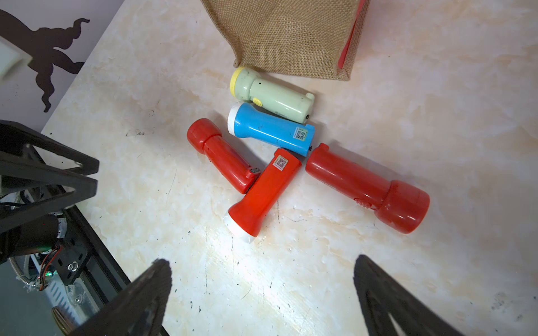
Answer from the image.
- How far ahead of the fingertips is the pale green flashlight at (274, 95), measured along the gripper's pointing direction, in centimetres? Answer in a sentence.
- The gripper's remaining advance to be level with the pale green flashlight at (274, 95) is 20.6 cm.
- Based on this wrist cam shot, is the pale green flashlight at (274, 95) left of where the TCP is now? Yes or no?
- no
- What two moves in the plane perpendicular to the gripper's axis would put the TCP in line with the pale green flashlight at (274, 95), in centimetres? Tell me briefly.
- It's 1.4 cm right and 4.8 cm up.
